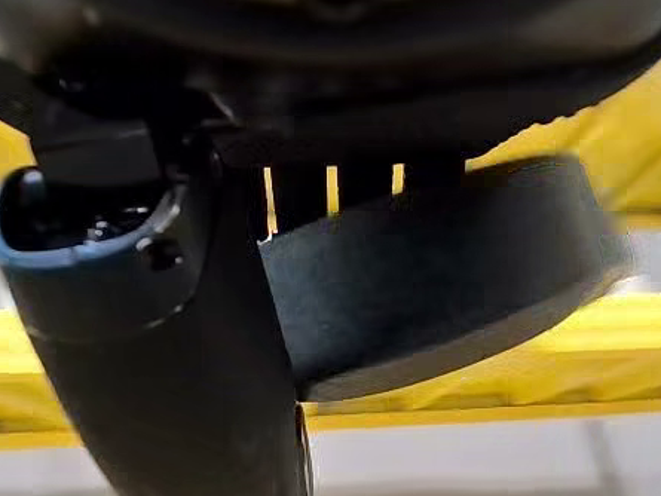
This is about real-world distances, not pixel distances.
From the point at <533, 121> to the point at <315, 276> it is 5.3 cm.
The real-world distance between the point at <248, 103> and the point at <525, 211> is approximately 6.1 cm.
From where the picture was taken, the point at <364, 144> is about 7.9 cm away.
